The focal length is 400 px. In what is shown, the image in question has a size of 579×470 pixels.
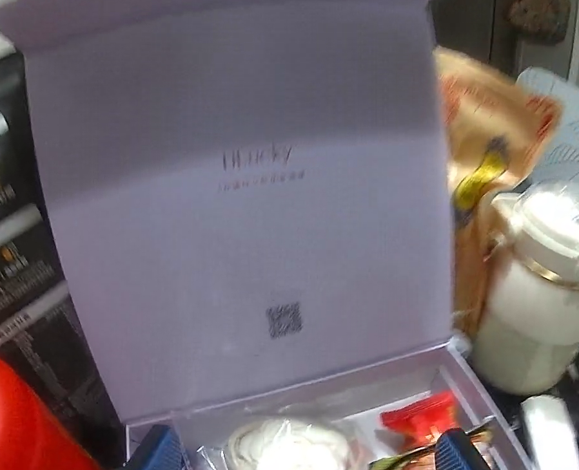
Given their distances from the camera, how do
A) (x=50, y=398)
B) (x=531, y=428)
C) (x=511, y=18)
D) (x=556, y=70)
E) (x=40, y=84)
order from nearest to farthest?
(x=40, y=84), (x=50, y=398), (x=531, y=428), (x=556, y=70), (x=511, y=18)

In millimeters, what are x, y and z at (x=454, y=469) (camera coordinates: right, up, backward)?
(44, -59, -83)

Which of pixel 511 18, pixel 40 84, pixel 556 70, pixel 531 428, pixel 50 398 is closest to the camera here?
pixel 40 84

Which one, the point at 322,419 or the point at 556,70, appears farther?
the point at 556,70

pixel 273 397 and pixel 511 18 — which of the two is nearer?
pixel 273 397

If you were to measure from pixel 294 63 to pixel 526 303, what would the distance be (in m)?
0.199

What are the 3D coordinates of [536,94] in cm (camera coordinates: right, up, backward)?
(13.1, 8.6, -17.8)

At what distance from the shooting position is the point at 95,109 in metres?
0.174

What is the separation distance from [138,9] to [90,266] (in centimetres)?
13.3

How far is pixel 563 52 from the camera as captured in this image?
1.445m

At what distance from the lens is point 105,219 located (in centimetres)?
18.4

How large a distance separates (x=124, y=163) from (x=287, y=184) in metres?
0.083

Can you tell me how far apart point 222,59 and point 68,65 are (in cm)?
7.8

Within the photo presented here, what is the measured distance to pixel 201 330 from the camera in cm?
20.5

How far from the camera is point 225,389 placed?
215 millimetres

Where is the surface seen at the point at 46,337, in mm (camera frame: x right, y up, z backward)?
(-142, -51, -193)

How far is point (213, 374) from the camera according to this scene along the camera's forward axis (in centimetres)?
21.2

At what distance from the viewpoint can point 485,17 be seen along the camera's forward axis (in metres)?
2.420

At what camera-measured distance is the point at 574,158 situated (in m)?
0.532

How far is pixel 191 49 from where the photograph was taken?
179 millimetres

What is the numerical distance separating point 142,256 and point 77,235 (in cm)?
3.7

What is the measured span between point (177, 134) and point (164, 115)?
0.47 inches

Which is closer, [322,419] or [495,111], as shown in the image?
[495,111]
